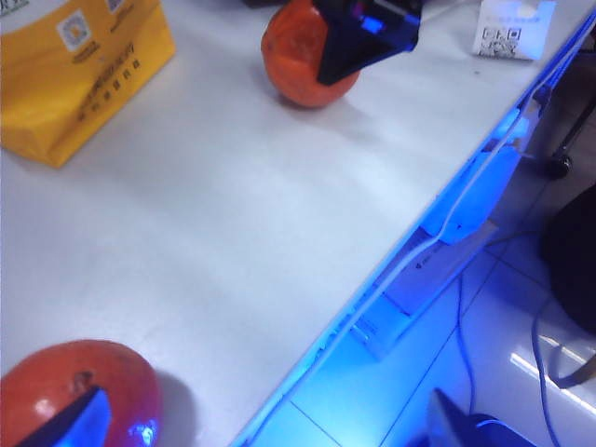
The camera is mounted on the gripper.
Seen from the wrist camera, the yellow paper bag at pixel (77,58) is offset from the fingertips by 5.5 inches to the left.
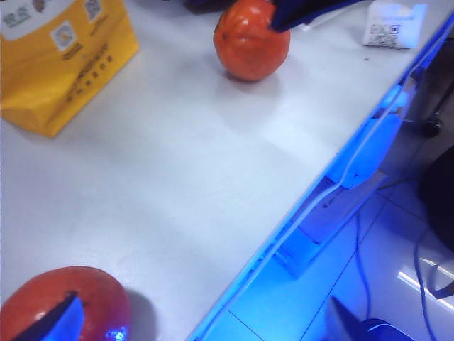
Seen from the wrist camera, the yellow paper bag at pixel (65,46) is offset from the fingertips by 5.3 inches to the left.
